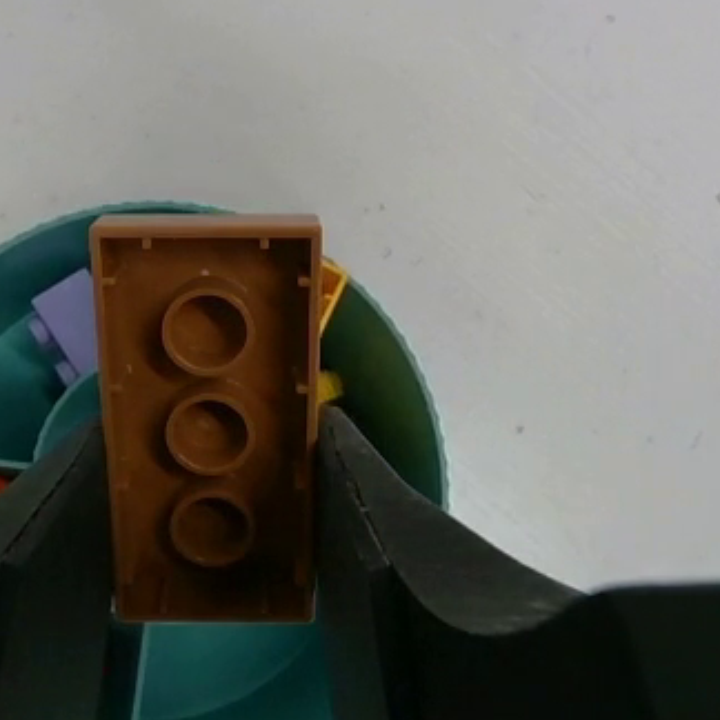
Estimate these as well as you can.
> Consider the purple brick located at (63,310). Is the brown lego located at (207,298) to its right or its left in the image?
right
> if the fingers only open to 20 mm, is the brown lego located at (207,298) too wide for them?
yes
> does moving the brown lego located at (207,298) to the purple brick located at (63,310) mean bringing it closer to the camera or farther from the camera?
farther
